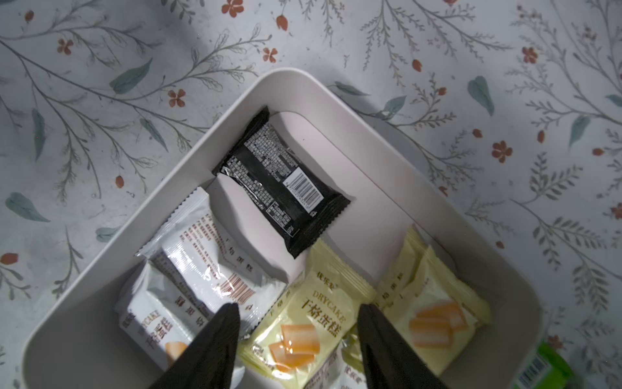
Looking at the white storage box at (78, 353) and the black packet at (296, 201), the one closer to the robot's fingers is the black packet.
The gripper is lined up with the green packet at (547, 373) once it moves 17cm to the right and 8cm down.
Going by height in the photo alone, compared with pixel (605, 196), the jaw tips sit lower.
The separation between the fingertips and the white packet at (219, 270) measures 6cm.
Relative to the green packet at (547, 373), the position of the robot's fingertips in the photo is higher.
